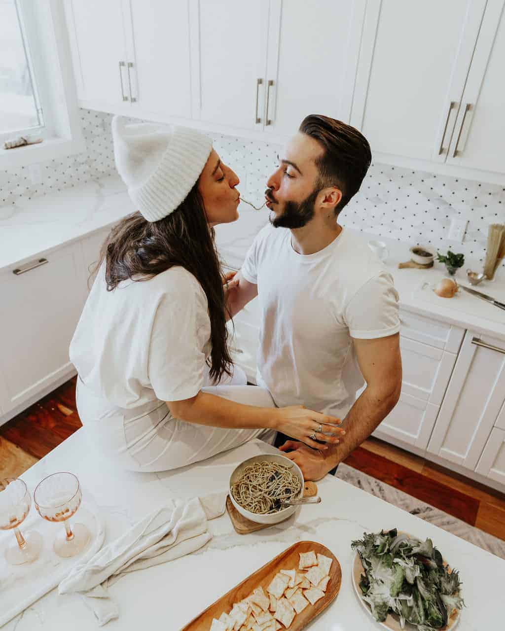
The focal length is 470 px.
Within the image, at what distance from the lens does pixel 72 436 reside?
128 cm

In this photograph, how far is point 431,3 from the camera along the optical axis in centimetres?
170

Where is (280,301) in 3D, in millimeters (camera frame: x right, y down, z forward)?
(91, -44, 1519)

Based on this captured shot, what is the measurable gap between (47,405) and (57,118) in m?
1.80

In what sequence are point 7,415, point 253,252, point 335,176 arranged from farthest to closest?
point 7,415 > point 253,252 > point 335,176

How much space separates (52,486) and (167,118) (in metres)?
2.10

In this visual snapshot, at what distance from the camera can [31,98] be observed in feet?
9.44

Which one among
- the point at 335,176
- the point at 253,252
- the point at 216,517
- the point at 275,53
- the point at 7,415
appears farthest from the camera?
the point at 7,415

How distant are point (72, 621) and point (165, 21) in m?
2.50

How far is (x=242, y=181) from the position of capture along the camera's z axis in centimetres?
297

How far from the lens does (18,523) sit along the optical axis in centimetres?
100

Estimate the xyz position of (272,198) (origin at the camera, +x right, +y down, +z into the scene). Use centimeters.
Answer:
(6, -35, 141)

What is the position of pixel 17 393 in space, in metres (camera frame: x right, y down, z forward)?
(-1.25, 0.41, 2.48)

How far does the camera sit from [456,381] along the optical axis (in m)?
2.10

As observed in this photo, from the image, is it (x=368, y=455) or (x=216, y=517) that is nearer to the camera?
(x=216, y=517)

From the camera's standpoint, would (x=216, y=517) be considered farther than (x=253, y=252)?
No

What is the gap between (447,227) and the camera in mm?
2385

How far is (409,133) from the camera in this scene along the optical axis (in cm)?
195

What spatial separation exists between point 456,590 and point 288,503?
1.20 feet

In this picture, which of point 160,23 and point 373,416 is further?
point 160,23

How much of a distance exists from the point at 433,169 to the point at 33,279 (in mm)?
1955

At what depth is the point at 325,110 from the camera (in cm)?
209

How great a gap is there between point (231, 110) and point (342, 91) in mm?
595
